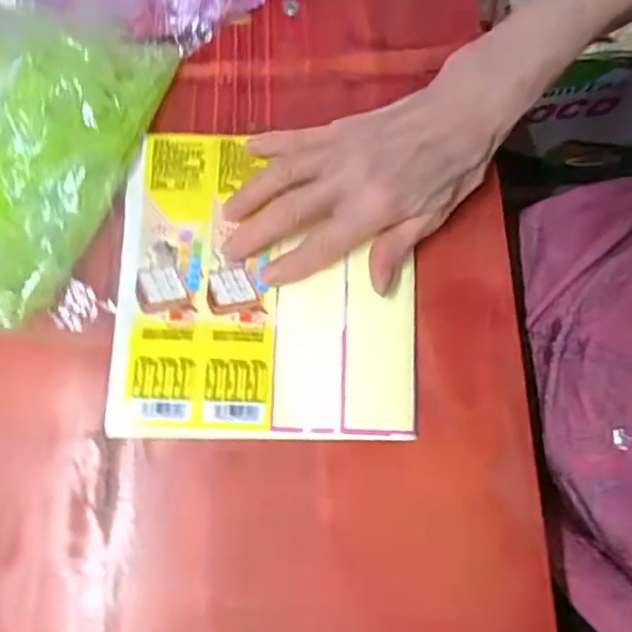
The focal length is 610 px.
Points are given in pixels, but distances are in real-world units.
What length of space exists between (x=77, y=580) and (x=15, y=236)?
18.6 cm

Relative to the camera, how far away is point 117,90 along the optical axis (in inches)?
13.93

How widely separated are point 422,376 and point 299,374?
0.068 m

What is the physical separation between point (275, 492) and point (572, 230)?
0.249 metres

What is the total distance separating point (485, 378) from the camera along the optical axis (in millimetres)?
334

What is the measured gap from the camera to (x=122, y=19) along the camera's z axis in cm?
36.5

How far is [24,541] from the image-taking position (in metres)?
0.324

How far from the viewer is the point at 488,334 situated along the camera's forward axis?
0.336 m

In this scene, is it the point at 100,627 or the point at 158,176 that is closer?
the point at 100,627

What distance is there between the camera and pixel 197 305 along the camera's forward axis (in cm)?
34.8

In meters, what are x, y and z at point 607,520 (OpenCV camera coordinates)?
(0.168, 0.118, 0.350)

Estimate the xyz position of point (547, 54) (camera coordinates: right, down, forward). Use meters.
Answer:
(0.125, -0.141, 0.326)

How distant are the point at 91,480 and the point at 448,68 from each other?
29.7 centimetres

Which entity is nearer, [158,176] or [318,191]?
[318,191]

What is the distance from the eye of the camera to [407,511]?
32.3 centimetres

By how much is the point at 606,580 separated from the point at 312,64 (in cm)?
36.8

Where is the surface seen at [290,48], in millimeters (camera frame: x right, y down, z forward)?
(-16, -172, 391)

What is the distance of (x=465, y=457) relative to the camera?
32.7cm

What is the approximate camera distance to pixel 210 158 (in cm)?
36.2

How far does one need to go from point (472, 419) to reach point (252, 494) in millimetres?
126
